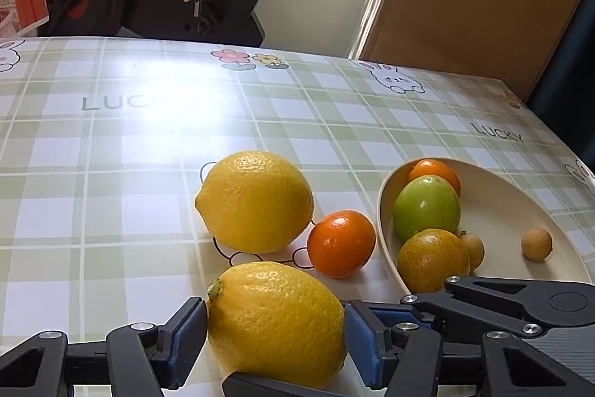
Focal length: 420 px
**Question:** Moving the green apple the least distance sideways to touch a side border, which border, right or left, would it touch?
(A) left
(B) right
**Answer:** B

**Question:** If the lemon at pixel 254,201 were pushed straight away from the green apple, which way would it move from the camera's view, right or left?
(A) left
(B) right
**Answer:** A

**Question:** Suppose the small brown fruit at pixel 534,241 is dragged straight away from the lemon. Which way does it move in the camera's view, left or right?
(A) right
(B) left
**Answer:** A

